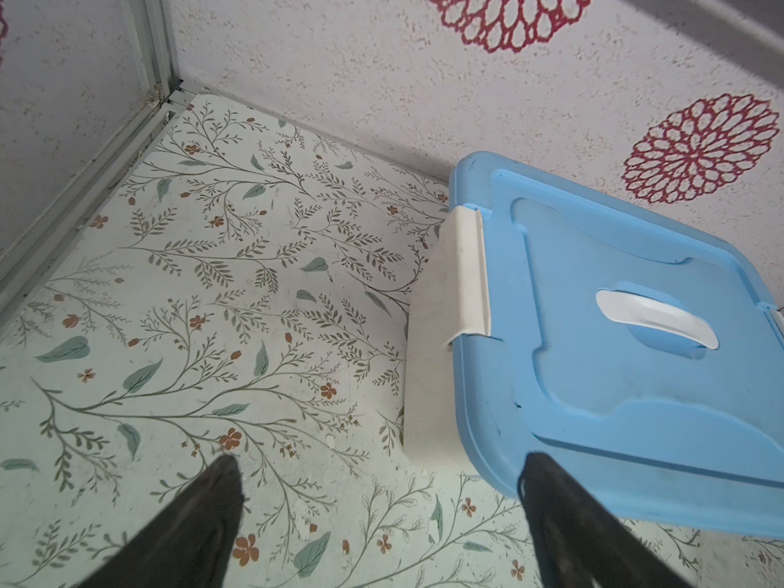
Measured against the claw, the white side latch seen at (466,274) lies right.
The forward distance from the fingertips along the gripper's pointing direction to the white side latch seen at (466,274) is 5.4 inches.
